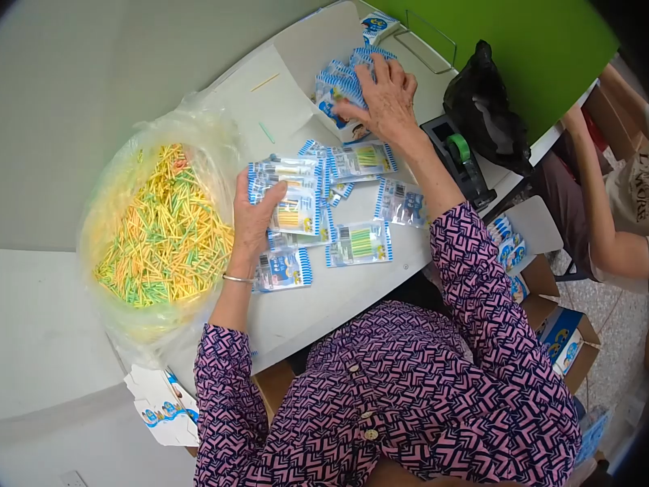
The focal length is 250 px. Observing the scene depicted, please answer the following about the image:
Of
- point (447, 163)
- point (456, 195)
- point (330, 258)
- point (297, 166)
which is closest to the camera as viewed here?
point (456, 195)

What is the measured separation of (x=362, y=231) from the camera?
1.275ft

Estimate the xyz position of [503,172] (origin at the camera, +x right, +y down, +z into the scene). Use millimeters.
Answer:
(316, -124, 340)

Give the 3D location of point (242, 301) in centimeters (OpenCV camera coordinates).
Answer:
(-12.1, 8.6, 34.7)

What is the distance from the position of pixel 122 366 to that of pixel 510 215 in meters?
1.210

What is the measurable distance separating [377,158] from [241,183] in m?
0.216

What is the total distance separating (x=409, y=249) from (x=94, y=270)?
71.4 cm

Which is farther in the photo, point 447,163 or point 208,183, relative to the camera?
point 208,183

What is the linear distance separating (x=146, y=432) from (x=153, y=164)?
3.113ft

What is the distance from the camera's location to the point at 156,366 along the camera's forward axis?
392 mm

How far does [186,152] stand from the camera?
0.397 meters

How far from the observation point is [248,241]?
0.339 metres

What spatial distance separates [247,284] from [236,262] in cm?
4.0

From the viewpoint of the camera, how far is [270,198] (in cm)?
35.3

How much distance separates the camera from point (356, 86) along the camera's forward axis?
318mm

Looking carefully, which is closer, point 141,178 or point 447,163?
point 447,163

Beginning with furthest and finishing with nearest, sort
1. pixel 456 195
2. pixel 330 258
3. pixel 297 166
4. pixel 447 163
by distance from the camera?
pixel 330 258
pixel 297 166
pixel 447 163
pixel 456 195

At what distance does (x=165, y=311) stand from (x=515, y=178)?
695 millimetres

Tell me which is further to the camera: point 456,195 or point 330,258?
point 330,258

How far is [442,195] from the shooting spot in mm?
280

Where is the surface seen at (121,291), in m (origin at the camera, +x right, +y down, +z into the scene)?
(-0.453, 0.107, 0.413)

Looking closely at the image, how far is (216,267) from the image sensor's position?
0.420 m

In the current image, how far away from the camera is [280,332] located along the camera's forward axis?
0.410 meters
